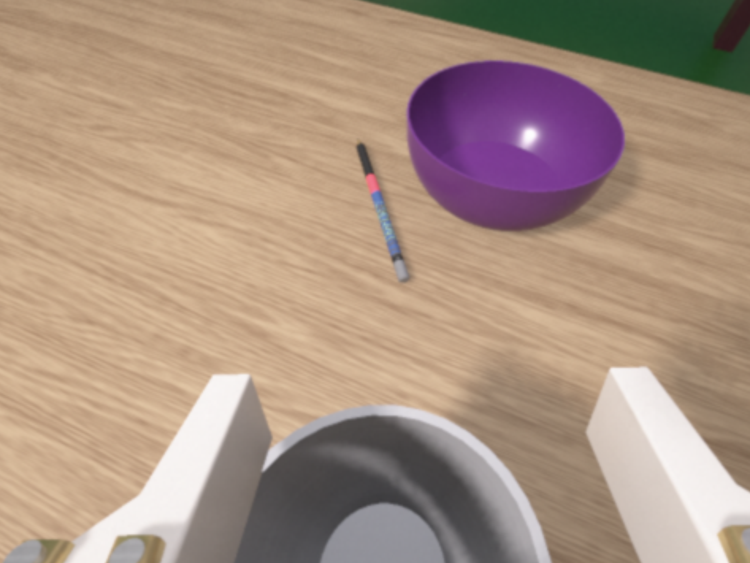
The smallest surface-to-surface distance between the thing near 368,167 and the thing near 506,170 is 29 mm.
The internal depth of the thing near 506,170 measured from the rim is 54 mm.
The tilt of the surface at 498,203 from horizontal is 86 degrees.
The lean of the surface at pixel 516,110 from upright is 23 degrees.
